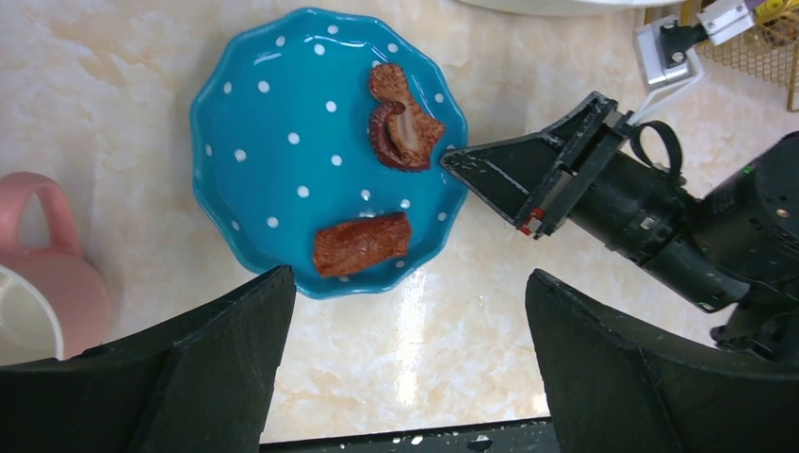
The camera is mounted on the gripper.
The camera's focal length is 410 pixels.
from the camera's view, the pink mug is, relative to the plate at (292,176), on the left.
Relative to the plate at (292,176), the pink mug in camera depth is closer.
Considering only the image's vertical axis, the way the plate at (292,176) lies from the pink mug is up.
